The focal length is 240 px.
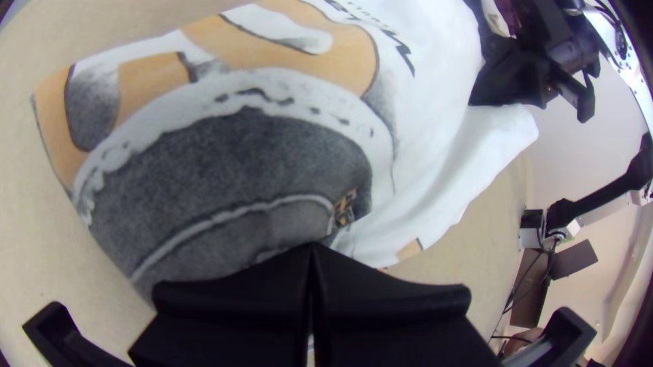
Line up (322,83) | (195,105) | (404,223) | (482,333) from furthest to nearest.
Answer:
(482,333) → (404,223) → (322,83) → (195,105)

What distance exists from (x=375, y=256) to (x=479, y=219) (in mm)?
159

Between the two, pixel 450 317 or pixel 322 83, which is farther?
pixel 322 83

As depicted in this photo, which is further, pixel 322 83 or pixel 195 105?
pixel 322 83

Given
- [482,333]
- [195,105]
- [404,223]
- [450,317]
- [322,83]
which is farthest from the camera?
[482,333]

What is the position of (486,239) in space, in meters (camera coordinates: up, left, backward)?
(-0.058, -0.197, -0.204)

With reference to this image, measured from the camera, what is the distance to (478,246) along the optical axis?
19.5 centimetres

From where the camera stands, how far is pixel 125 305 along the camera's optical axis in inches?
2.95

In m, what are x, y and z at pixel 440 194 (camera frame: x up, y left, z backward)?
(-0.004, -0.082, -0.132)

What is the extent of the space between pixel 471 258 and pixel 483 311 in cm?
11.1

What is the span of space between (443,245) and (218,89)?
0.613 feet

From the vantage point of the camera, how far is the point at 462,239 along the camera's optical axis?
0.178 metres

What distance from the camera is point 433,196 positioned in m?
0.131

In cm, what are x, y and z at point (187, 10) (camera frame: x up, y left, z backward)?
(10.3, 7.1, -9.2)

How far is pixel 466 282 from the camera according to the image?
0.603 ft

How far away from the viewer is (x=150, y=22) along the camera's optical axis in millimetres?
83

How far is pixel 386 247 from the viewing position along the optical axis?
124 millimetres

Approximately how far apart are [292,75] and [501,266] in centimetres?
34.7

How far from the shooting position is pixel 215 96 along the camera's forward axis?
0.079m

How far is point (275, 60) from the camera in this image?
0.091 metres

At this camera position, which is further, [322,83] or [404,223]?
[404,223]

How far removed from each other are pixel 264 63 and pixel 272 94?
1.7cm
